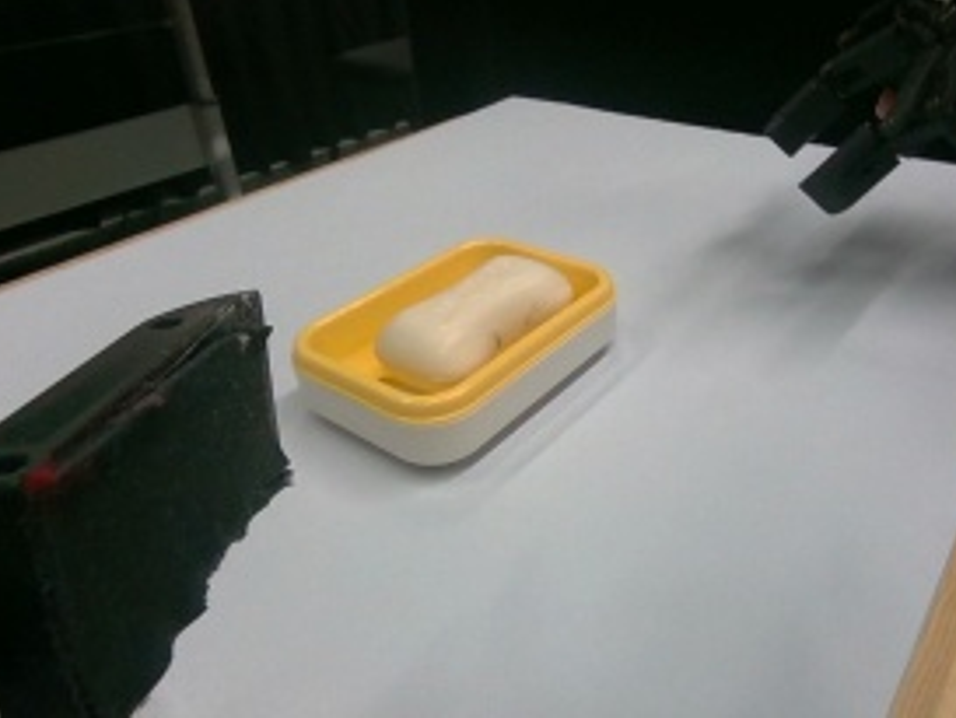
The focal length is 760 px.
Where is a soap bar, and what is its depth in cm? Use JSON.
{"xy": [453, 330], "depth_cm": 31.1}
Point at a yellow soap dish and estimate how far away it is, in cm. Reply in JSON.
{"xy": [428, 429], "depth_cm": 27.8}
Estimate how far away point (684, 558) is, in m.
0.25
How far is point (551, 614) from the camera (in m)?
0.24
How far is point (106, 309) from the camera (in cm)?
42.2
